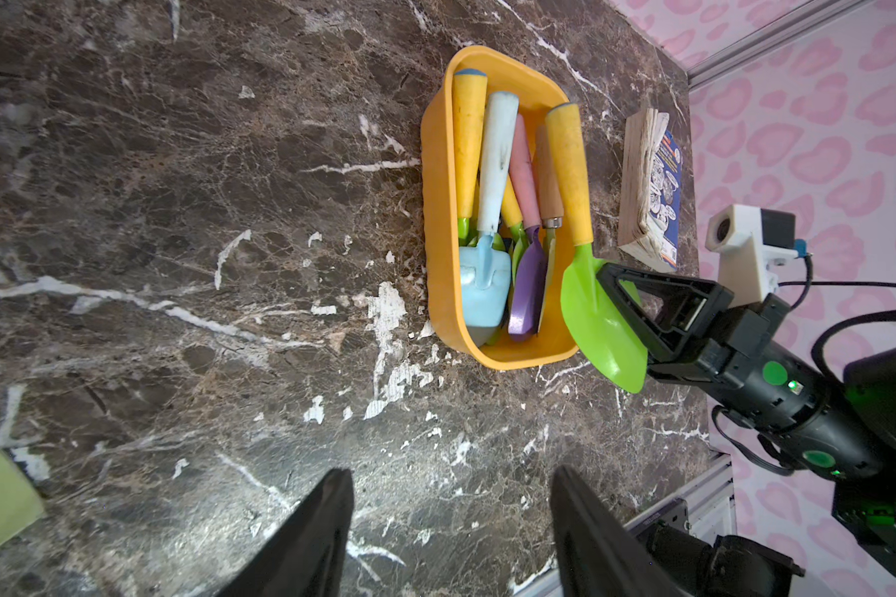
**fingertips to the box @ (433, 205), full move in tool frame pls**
1.4 cm to the left, 2.7 cm up, 21.5 cm forward

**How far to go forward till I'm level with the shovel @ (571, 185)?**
around 26.9 cm

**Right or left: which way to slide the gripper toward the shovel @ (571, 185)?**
right

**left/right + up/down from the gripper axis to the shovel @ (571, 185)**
11.6 cm to the right, 3.2 cm up

